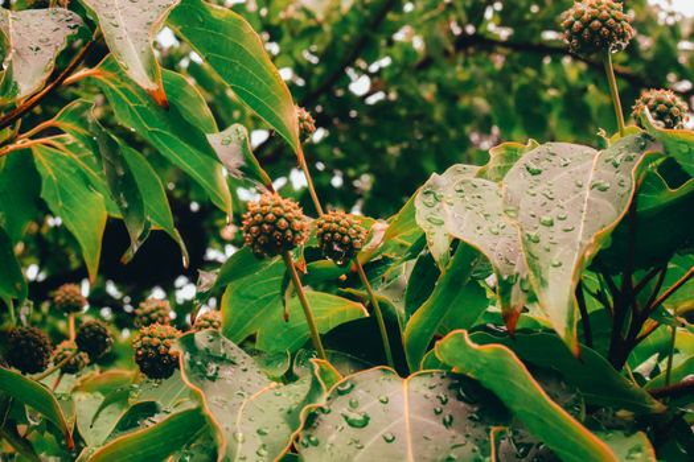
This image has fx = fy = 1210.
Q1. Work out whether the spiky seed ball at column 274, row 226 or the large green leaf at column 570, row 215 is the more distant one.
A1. The spiky seed ball.

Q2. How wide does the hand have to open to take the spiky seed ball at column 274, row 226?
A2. 0.019 m.

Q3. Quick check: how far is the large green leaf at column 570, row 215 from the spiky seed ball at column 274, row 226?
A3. 0.097 m.

